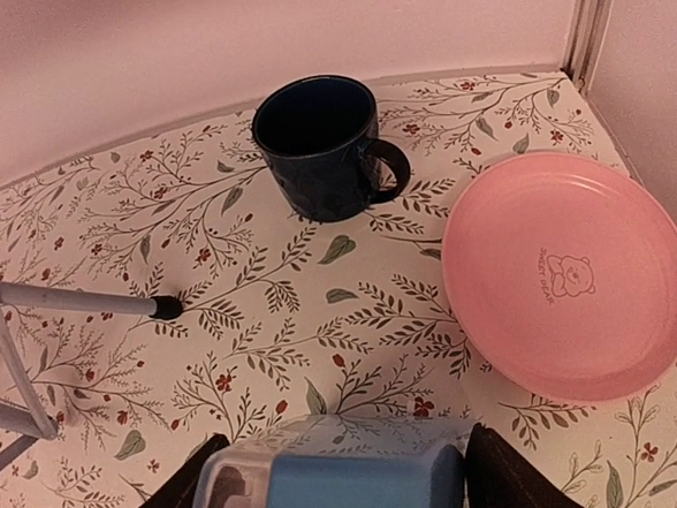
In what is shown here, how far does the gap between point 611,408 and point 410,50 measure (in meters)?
0.40

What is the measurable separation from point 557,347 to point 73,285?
1.422 ft

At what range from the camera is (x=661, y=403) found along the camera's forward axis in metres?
0.19

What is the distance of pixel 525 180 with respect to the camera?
28.5 cm

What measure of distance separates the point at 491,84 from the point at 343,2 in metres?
0.18

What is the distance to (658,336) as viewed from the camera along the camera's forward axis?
0.682ft

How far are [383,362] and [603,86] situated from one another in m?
0.40

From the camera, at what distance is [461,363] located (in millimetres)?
243

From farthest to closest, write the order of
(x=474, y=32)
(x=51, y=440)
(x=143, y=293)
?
(x=474, y=32) → (x=143, y=293) → (x=51, y=440)

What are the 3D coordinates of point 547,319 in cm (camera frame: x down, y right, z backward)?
(4.5, 14.3, -24.0)

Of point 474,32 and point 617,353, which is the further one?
point 474,32

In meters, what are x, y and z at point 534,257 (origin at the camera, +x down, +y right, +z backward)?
(0.003, 0.144, -0.264)

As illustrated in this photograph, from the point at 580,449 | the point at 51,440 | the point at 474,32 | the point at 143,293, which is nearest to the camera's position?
the point at 580,449

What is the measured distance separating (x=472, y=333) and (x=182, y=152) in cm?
34.8

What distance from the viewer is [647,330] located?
215 millimetres

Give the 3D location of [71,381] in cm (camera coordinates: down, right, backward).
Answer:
(11.4, -24.0, -28.4)

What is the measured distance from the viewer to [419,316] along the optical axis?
26.5 cm

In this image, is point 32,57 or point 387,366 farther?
point 32,57

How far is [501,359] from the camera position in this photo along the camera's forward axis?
22.3 cm

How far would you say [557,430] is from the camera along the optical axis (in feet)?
0.68

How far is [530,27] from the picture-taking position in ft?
1.18

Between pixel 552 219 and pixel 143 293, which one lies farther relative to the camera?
pixel 143 293
